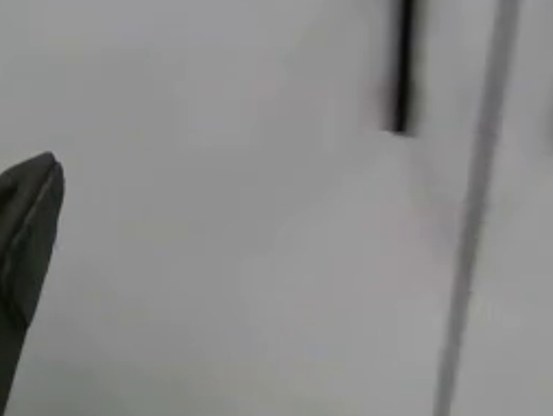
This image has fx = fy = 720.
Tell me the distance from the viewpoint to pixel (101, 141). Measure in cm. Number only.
37.5
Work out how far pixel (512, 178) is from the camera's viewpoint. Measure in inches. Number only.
13.6
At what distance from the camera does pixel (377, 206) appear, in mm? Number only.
372
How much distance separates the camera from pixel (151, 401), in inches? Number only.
20.6
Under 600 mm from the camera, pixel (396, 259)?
yes
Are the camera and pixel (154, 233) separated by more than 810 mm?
no
